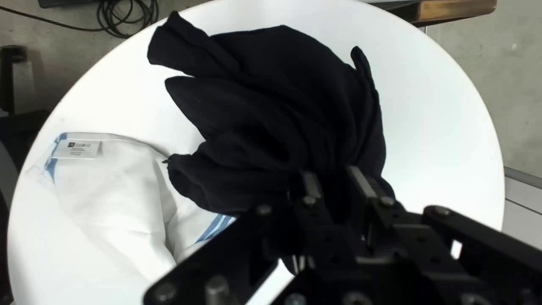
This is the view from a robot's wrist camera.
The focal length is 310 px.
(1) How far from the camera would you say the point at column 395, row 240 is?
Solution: It's 100 mm away.
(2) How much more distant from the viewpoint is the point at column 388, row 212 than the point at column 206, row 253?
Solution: Something like 23 mm.
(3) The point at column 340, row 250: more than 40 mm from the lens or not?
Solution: Yep
